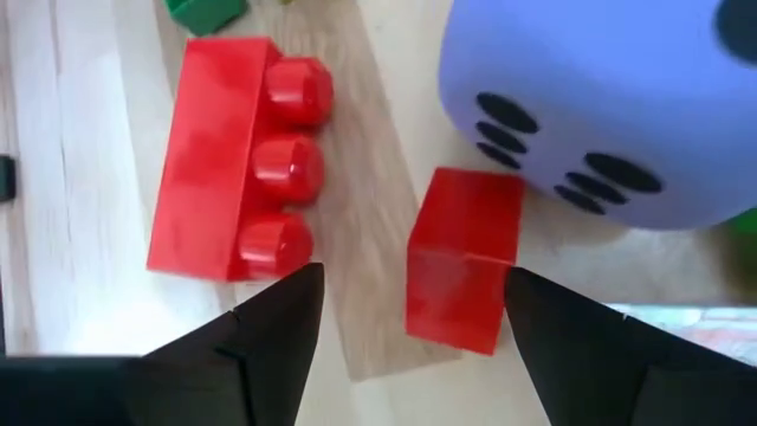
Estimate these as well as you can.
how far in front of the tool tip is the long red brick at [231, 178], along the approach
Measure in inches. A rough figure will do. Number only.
2

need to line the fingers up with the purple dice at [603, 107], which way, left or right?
right

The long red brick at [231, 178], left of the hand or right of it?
left

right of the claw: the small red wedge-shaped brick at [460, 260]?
yes

